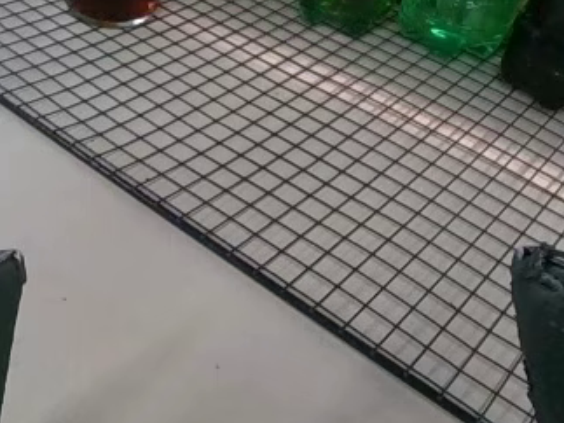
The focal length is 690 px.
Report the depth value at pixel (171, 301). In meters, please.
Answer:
0.231m
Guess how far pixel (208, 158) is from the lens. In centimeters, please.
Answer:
29.5cm
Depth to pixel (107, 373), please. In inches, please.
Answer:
8.0in
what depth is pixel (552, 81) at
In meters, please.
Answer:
0.364m
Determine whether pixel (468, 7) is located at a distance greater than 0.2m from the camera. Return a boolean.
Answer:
True
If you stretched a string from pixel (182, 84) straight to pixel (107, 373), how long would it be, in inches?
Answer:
6.9in
